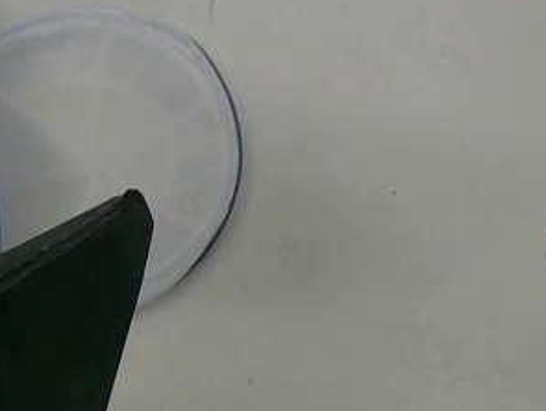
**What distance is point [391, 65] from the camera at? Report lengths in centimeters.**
That's 48 cm.

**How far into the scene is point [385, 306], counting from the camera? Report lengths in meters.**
Its depth is about 0.44 m.

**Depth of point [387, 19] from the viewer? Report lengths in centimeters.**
That's 48 cm.

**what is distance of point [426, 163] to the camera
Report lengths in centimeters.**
The camera is 47 cm from point [426, 163].

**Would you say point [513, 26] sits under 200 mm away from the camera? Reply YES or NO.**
NO

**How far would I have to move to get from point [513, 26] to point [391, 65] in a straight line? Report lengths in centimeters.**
approx 11 cm

